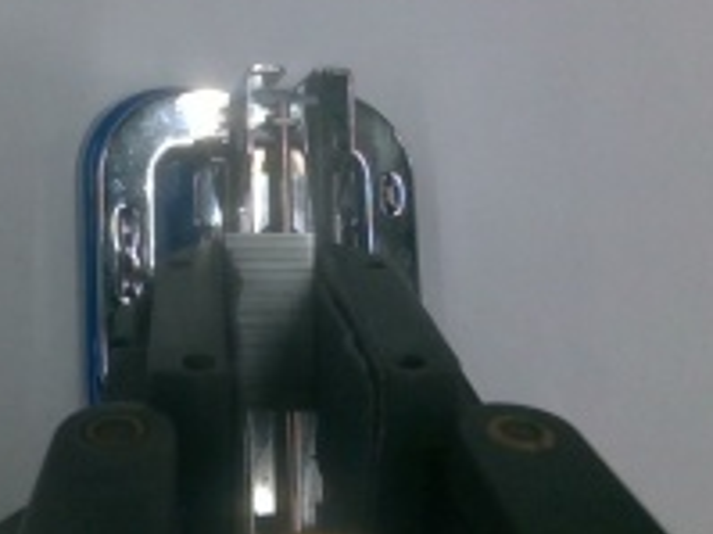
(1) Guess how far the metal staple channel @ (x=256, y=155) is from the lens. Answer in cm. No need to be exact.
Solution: 9 centimeters
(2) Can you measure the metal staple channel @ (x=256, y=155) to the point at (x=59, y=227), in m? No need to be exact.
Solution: 0.06 meters
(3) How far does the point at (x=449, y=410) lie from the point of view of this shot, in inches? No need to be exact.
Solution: 3 inches
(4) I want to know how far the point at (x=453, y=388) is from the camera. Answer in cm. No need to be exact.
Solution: 7 centimeters
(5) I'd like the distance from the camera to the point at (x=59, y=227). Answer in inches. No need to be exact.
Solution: 5 inches
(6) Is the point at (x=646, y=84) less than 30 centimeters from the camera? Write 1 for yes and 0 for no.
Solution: 1
